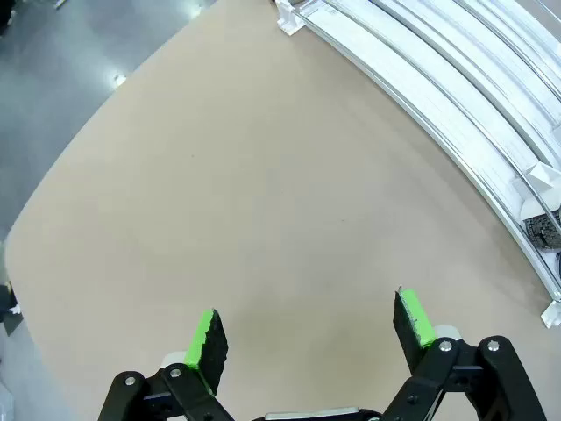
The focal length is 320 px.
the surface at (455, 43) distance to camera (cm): 23
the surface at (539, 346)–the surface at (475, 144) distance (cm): 19
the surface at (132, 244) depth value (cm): 28
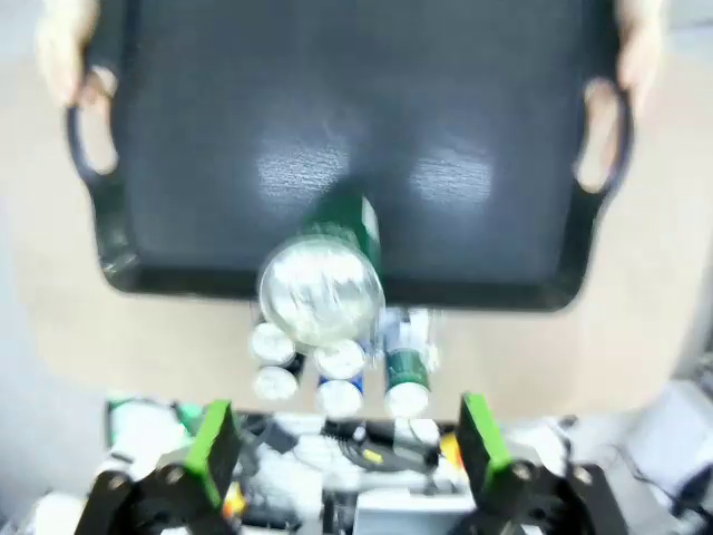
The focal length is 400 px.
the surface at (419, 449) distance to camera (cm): 80
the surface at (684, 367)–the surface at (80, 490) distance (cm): 409
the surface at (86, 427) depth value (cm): 196
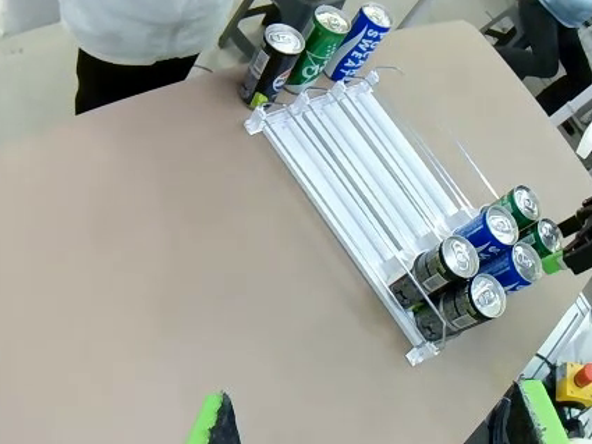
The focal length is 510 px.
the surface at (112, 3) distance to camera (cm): 65
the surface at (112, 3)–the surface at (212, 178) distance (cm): 32
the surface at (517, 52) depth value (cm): 224
